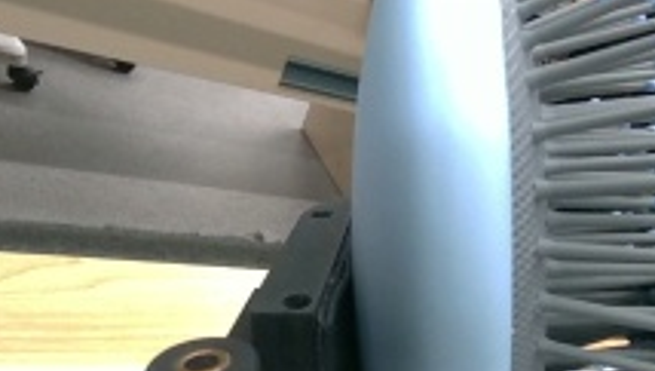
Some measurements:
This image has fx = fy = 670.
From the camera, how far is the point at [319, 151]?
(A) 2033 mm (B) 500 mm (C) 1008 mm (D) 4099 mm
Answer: A
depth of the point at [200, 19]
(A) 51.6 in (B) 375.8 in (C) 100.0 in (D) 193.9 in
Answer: A
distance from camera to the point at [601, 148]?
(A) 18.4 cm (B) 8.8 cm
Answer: B
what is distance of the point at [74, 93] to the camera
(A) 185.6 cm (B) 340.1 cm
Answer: A
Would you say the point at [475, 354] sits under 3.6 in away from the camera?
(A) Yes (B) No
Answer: A
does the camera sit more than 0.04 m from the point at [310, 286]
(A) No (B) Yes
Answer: B
